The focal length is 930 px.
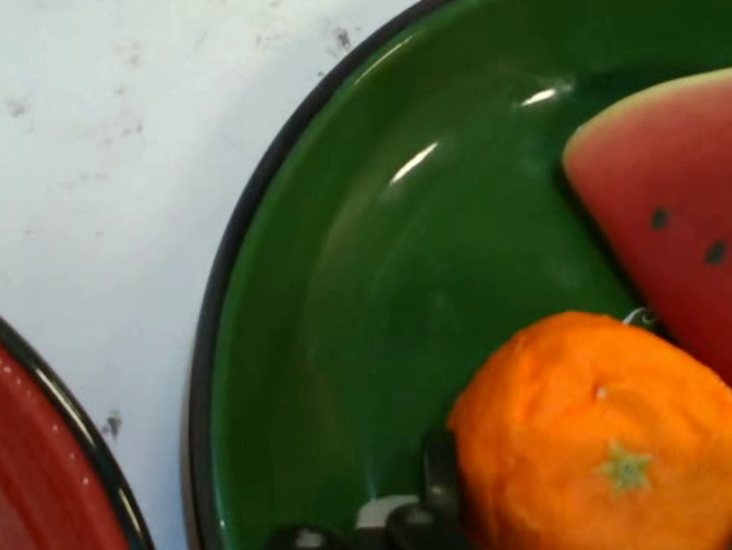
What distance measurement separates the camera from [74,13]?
24.8 cm

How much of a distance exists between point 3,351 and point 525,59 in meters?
0.133

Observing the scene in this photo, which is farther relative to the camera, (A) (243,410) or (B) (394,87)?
(B) (394,87)

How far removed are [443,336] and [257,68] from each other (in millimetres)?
85

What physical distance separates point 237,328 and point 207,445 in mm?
24

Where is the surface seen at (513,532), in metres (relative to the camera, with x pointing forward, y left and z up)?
(0.159, -0.025, -0.044)

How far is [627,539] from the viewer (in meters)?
0.152

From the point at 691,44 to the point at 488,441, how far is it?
120mm

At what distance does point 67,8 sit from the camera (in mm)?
248

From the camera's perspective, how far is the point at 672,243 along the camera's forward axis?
8.33 inches

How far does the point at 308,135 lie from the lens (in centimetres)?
20.1

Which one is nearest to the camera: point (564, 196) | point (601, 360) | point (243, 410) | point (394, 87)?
point (601, 360)

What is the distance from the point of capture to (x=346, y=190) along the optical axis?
0.213 m

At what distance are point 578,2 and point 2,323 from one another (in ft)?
0.475

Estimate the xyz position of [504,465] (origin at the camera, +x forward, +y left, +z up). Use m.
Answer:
(0.163, -0.024, -0.034)

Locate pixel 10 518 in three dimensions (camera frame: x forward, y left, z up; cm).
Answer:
(19.4, 7.2, -5.0)

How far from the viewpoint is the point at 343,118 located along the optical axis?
0.205m

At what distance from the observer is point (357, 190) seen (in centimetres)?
21.6

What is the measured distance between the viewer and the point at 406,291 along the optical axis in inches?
8.72

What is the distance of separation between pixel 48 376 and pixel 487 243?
0.341ft

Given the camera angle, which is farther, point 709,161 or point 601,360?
point 709,161

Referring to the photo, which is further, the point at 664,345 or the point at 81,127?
the point at 81,127

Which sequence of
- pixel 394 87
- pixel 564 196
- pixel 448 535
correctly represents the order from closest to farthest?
pixel 448 535, pixel 394 87, pixel 564 196
